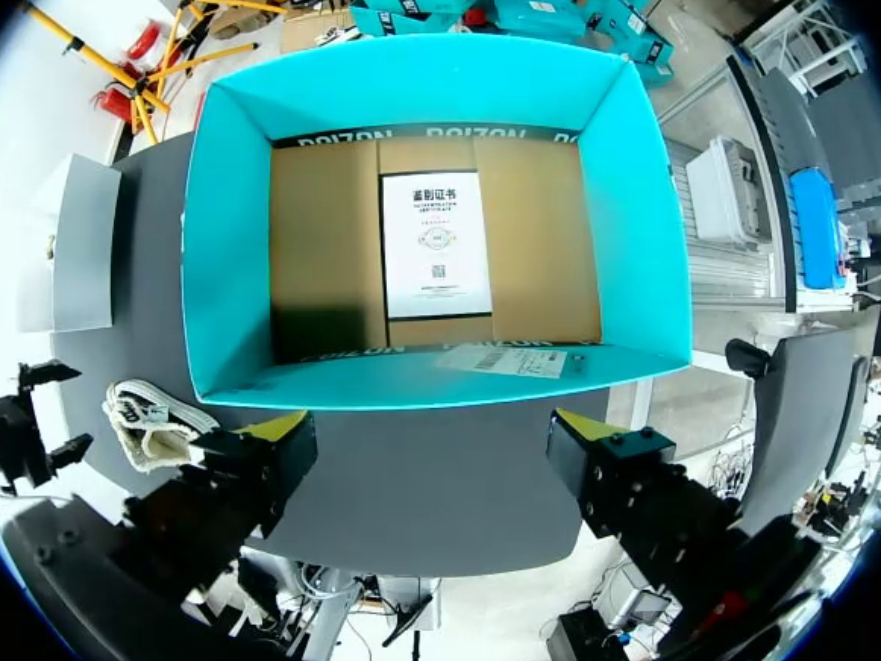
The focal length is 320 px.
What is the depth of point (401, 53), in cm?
20.8
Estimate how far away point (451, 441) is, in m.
0.351
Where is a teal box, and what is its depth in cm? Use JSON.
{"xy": [593, 106], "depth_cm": 26.7}
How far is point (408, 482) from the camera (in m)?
0.351
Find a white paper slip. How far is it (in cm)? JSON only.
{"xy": [489, 360], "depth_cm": 26.7}
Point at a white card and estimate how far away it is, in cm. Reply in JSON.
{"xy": [435, 247], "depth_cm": 34.8}
